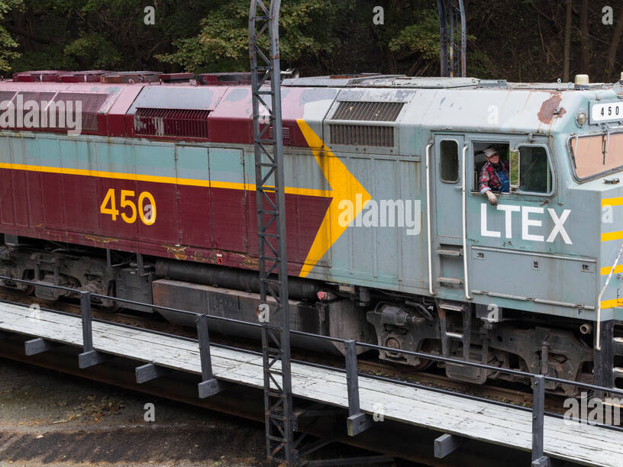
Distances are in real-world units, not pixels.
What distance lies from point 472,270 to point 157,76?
769 centimetres

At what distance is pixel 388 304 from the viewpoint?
509 inches

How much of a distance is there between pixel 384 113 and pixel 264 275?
2.69 meters

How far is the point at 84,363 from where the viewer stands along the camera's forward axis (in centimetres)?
1395

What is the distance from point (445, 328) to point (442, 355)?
1.24 feet

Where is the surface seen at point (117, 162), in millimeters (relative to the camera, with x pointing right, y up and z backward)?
(-3273, 1192, -16071)

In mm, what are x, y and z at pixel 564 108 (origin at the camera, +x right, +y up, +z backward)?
(2968, 1467, -10786)

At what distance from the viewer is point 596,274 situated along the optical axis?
10.5 metres

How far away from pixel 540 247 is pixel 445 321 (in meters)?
1.86

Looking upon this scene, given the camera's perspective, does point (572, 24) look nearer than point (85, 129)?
No

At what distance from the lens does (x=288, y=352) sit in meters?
11.7

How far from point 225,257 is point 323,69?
18.8 m

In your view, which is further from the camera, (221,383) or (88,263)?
(88,263)

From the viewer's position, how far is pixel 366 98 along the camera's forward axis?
12.7 metres

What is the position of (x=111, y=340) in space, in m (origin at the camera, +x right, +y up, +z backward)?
(-3.02, -1.63, -14.33)

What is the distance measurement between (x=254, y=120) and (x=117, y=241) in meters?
5.40

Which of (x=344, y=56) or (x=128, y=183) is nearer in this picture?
(x=128, y=183)

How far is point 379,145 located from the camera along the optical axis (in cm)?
1240

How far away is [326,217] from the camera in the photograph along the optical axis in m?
13.2

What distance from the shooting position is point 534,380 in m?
9.44

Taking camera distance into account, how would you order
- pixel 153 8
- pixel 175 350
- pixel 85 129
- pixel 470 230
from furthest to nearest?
pixel 153 8 > pixel 85 129 > pixel 175 350 > pixel 470 230

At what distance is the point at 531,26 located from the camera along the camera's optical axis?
32.8 meters

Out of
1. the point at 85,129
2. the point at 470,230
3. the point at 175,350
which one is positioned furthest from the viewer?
the point at 85,129
